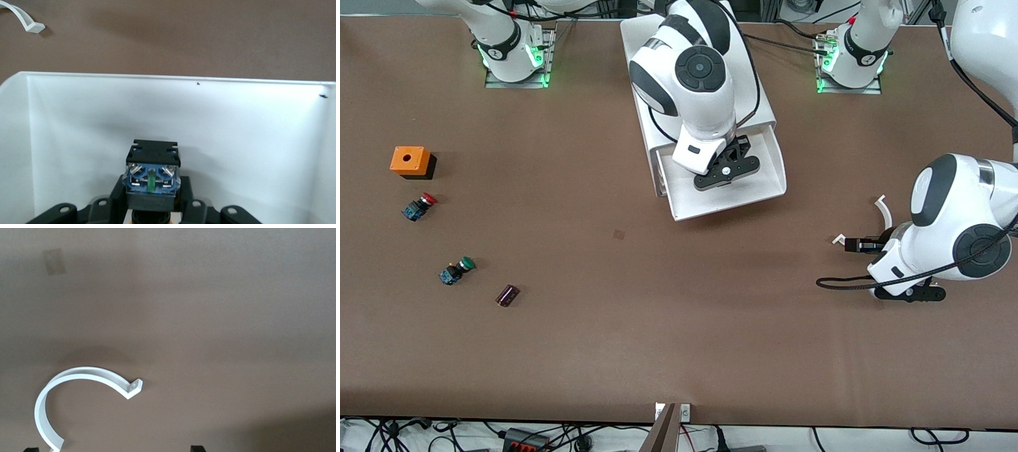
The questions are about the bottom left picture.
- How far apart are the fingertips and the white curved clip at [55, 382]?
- 214 mm
